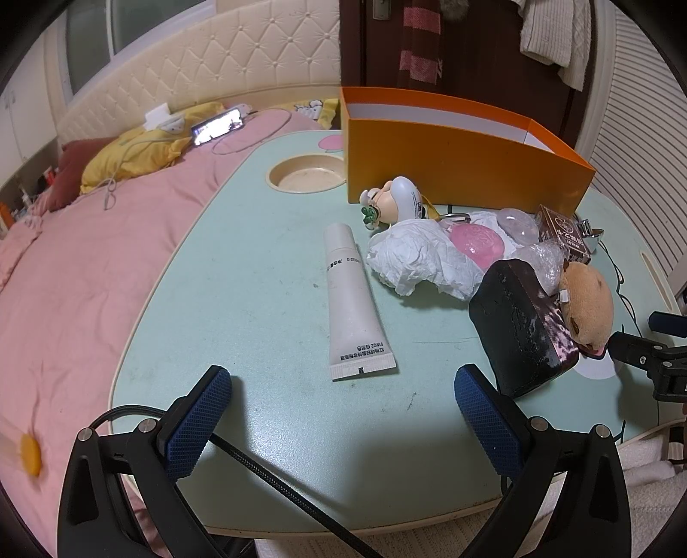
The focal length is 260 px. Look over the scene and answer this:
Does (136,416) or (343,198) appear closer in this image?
(136,416)

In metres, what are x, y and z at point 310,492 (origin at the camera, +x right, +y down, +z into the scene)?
(-0.013, 0.079, 0.081)

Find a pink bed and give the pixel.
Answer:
[86,258]

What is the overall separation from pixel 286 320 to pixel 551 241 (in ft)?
0.57

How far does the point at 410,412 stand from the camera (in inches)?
4.00

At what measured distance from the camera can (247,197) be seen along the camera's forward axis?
202 millimetres

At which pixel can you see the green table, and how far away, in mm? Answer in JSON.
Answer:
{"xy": [258, 266], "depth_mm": 154}

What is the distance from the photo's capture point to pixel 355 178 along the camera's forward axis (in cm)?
17.0

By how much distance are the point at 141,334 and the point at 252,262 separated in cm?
8.5

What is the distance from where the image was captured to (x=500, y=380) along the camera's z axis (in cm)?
10.1

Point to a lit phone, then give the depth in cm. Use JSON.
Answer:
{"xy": [219, 127], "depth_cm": 61.1}

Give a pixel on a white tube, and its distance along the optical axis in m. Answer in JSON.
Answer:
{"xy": [350, 301], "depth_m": 0.121}

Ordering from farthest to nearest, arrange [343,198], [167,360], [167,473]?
[343,198] > [167,360] > [167,473]

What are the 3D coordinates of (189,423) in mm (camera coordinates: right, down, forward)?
(-51, 44, 69)

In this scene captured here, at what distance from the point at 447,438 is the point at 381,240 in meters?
0.10

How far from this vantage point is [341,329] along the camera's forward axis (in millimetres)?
117

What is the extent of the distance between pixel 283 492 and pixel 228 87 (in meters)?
1.02

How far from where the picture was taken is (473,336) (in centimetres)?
12.3

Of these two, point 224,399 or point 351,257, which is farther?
point 351,257

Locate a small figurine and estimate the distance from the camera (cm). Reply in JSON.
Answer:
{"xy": [395, 204], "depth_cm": 14.8}

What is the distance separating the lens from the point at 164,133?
1.654 feet

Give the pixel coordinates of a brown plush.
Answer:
(586,298)

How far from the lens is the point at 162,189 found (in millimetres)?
456
